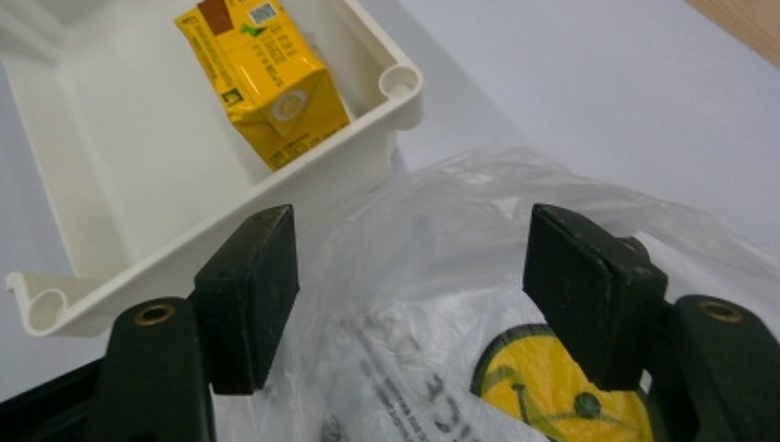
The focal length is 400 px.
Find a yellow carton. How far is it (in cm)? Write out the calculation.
Position in the image: (269, 76)
Endpoints: (220, 97), (306, 43)
Size in pixels = √((306 - 220)² + (97 - 43)²) = 102 px
Actual size ≈ 3.7 cm
Distance = focal length × actual size / size in pixels = 400 × 3.7 / 102 = 14.5 cm
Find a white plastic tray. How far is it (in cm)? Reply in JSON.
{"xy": [155, 177], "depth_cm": 26.8}
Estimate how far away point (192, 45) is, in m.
0.156
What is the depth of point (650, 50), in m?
0.248
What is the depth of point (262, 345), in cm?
7.5
